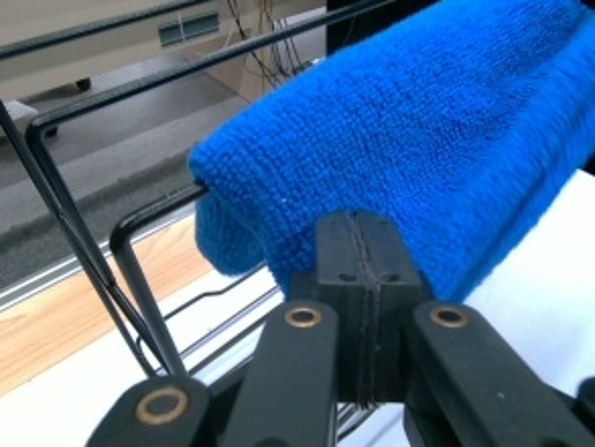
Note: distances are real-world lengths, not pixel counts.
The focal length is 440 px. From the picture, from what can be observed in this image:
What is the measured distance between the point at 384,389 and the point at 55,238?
4.553 ft

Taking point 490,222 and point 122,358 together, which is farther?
point 122,358

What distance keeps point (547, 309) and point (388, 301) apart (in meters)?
0.383

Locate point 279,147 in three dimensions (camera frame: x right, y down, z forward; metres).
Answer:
(-0.004, -0.018, 0.102)

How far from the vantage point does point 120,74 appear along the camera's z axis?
194.9 cm

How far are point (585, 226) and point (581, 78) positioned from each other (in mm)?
395

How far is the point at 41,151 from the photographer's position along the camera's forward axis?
4.97 inches

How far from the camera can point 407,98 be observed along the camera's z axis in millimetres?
123

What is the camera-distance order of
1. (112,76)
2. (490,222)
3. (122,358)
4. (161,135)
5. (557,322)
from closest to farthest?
(490,222) → (122,358) → (557,322) → (161,135) → (112,76)

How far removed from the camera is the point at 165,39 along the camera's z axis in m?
1.362

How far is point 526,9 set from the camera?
151 millimetres

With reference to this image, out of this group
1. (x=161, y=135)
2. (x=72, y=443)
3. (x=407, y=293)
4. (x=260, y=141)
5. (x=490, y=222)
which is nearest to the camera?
(x=407, y=293)

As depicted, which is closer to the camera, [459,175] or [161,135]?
[459,175]

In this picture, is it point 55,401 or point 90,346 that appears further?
point 90,346

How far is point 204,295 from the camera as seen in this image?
396 millimetres

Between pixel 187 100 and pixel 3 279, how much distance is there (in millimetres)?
973

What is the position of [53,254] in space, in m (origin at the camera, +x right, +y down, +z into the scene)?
(-0.676, 0.087, 1.231)

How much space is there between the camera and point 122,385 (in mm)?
338

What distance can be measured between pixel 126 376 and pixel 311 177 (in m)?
0.301

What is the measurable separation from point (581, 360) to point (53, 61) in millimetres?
1343

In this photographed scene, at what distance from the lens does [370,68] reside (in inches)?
4.96

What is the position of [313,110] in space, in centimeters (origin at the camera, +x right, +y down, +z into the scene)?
(0.4, -2.8, 10.9)

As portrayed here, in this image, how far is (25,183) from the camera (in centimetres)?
142.8
